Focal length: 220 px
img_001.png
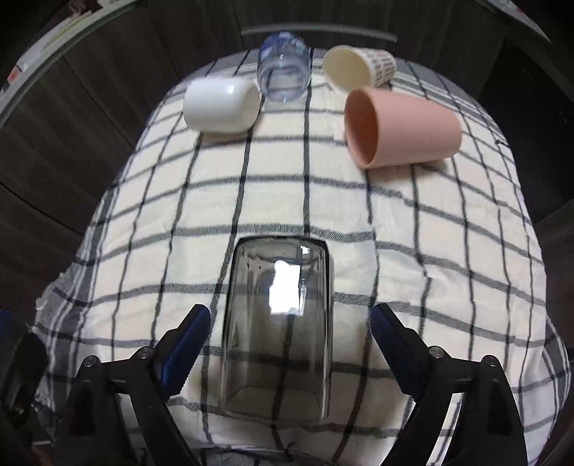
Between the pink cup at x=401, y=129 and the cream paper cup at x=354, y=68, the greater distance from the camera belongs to the cream paper cup.
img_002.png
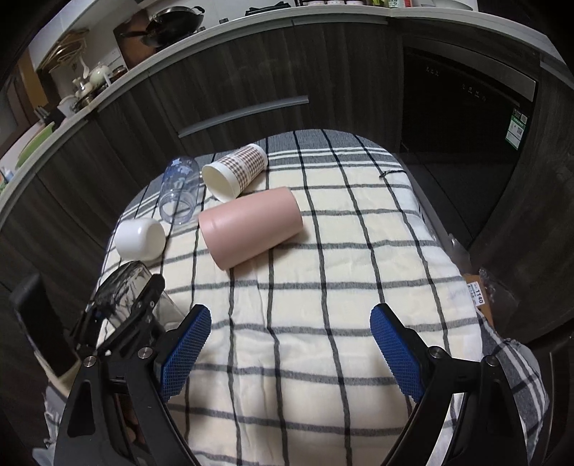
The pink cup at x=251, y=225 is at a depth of 22.3 centimeters.
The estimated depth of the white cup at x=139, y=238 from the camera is 25.6 centimeters.
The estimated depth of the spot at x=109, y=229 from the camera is 77.6 centimeters.
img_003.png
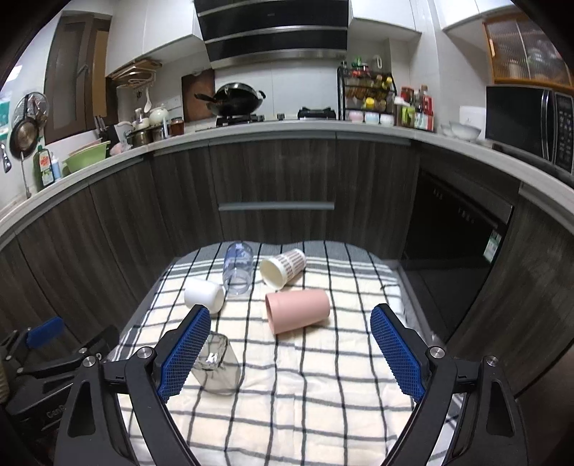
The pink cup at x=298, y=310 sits 35.8 centimeters from the camera.
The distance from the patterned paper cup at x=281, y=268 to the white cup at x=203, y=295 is 16.7 centimeters.
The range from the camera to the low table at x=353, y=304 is 43.1 centimeters.
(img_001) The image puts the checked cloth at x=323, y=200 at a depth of 18.3 centimeters.
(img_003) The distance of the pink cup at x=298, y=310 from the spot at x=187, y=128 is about 161.3 centimeters.
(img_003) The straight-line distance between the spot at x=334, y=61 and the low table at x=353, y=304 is 149.5 centimeters.
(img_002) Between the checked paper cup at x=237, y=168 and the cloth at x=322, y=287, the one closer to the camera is the cloth.
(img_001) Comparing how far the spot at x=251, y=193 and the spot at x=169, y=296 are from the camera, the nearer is the spot at x=169, y=296.
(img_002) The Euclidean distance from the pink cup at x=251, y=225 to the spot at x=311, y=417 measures 19.6 centimeters.
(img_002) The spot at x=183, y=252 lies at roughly 29.8 centimeters from the camera.
